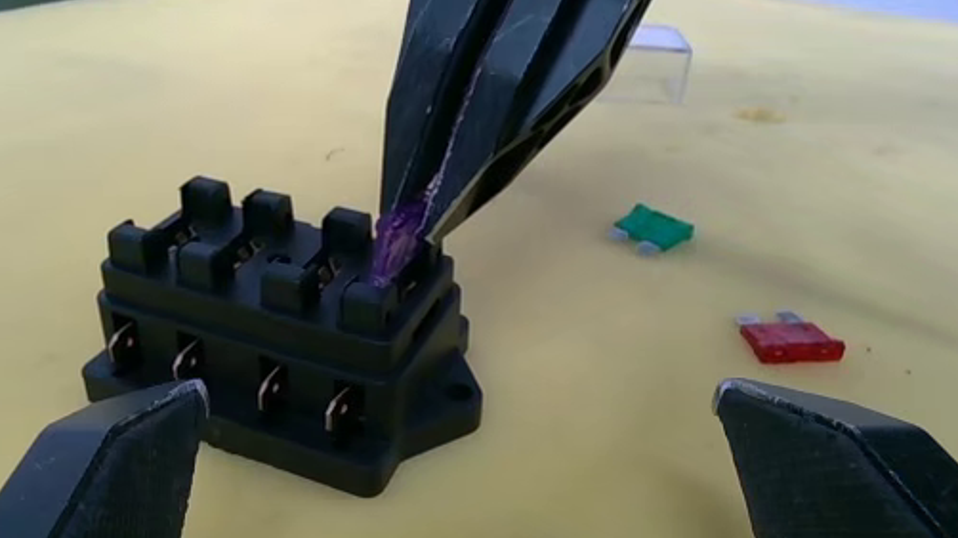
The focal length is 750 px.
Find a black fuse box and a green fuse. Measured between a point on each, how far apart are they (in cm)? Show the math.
Black fuse box: at (338, 376), depth ≈ 13.2 cm
Green fuse: at (655, 231), depth ≈ 21.2 cm
Difference across the image ≈ 9.2 cm
Depth difference = 21.2 - 13.2 = 8.0 cm
Straight-line distance = √(difference across the image² + depth difference²) = √(9.2² + 8.0²) = 12.2 cm
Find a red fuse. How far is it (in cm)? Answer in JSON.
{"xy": [787, 338], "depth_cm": 16.9}
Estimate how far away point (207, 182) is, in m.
0.15
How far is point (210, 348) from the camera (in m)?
0.14
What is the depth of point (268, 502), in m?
0.13
